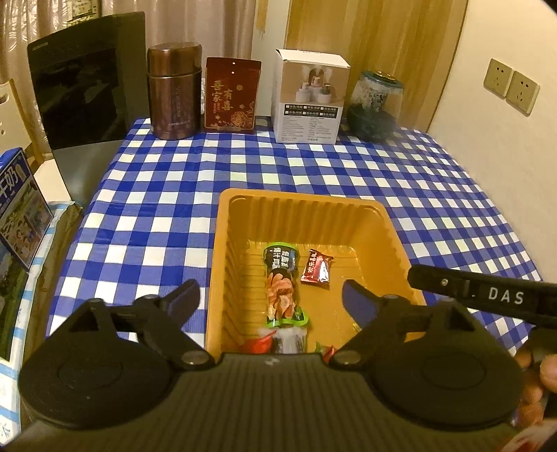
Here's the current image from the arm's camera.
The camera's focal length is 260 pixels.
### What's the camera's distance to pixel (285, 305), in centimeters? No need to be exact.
25 centimeters

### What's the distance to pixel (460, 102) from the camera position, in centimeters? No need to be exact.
55 centimeters

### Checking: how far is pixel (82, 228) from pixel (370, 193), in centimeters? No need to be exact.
48 centimeters

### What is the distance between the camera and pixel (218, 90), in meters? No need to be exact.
0.46 meters

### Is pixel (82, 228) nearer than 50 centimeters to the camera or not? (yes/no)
Yes

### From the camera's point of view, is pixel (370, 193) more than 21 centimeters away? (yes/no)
Yes

